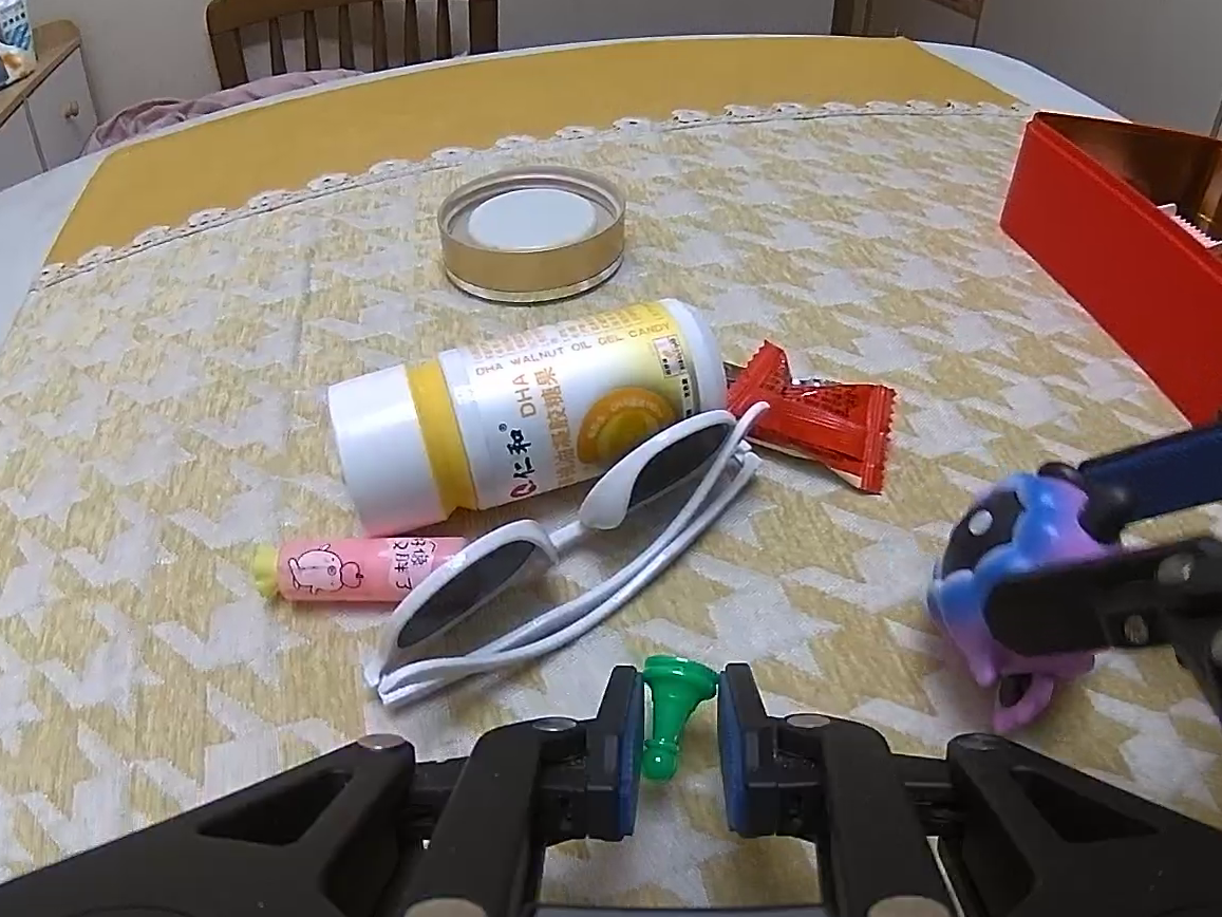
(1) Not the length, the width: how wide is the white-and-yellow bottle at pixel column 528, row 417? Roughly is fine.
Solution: approx. 41 mm
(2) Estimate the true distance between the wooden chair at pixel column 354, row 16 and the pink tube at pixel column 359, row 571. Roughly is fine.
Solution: approx. 1080 mm
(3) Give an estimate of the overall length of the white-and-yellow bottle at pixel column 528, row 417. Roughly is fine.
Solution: approx. 105 mm
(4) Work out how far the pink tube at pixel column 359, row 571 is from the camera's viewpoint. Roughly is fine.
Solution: approx. 190 mm
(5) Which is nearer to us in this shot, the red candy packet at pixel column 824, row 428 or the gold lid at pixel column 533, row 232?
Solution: the red candy packet
